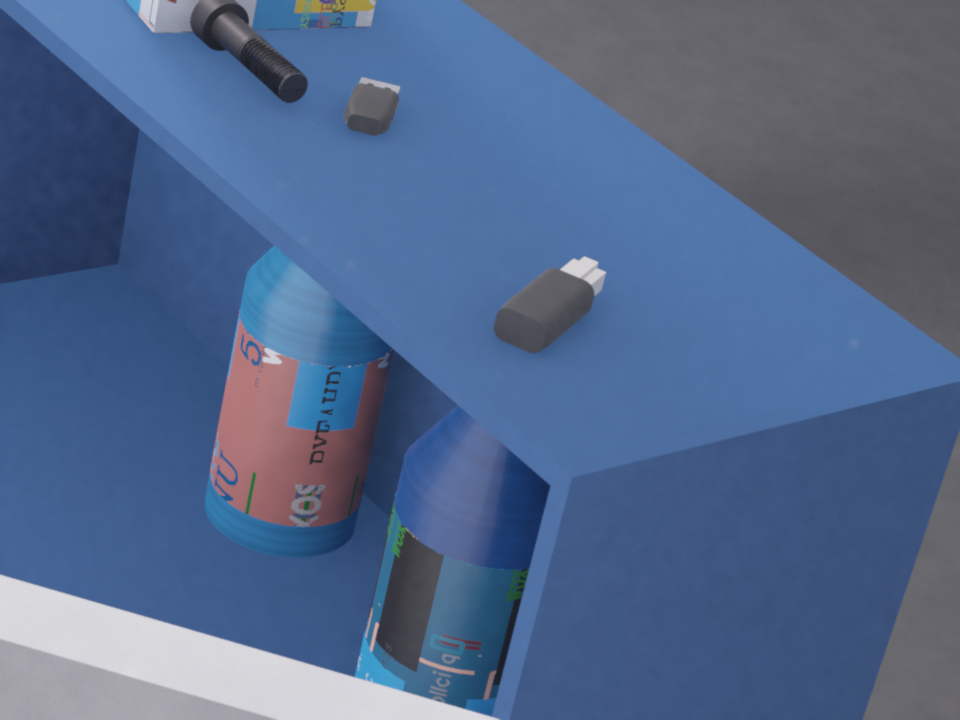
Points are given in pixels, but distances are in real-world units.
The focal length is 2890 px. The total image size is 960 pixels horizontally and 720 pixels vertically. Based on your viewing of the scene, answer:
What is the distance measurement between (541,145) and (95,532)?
26.1 centimetres

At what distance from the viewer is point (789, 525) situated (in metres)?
0.904

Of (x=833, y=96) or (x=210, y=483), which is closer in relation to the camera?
(x=210, y=483)

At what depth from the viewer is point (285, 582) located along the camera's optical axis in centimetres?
114.0

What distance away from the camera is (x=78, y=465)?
3.877 ft

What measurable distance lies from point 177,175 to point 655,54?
102.05 inches

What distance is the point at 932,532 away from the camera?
114.63 inches

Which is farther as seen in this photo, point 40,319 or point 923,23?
point 923,23

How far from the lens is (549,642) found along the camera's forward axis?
0.857 metres

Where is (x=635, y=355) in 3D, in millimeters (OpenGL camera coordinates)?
(48, 1, -893)

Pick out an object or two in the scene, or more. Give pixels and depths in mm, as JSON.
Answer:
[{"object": "bottle", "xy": [295, 416], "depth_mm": 1122}, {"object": "plug", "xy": [549, 305], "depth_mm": 884}]

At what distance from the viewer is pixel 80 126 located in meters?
1.276

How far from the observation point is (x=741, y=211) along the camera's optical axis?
3.271ft

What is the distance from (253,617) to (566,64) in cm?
267.4

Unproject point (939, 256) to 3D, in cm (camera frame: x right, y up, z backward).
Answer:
(55.1, 12.4, -346.8)

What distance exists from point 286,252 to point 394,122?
0.102 meters

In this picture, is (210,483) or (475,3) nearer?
(210,483)

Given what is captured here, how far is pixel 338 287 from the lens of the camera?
2.949 ft
